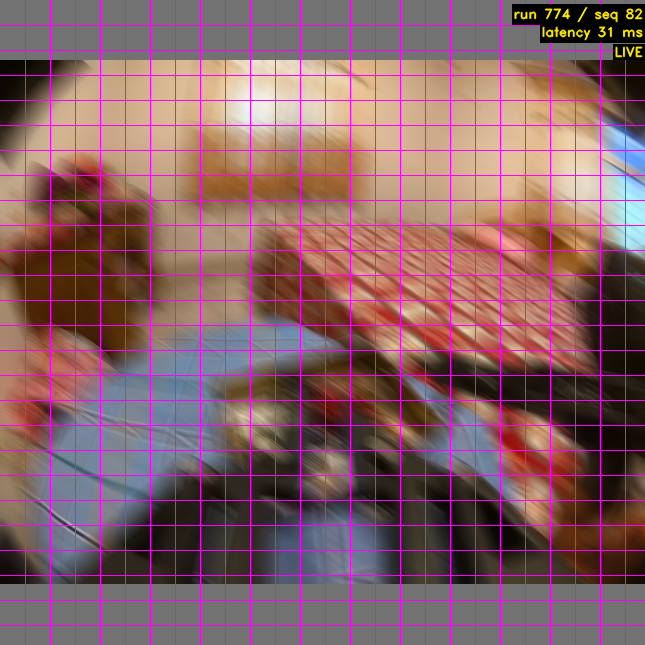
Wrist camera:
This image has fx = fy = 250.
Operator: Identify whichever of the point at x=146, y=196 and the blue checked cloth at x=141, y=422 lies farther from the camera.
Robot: The point at x=146, y=196
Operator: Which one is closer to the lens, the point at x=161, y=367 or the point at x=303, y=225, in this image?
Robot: The point at x=161, y=367
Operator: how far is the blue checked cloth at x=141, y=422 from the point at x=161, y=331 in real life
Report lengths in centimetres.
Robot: Around 132.2 cm
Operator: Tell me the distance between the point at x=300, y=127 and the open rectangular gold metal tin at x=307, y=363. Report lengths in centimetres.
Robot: Around 203.1 cm
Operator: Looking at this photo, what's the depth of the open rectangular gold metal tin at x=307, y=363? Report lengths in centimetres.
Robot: Around 29.4 cm
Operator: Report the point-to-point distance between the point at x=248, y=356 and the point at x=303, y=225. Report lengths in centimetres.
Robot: Around 102.7 cm
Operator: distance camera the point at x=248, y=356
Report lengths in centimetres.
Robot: Around 34.0 cm
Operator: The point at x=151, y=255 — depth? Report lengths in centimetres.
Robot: Around 148.6 cm
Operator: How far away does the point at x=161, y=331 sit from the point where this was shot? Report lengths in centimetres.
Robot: Around 128.3 cm
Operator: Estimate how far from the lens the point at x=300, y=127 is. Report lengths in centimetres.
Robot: Around 142.1 cm
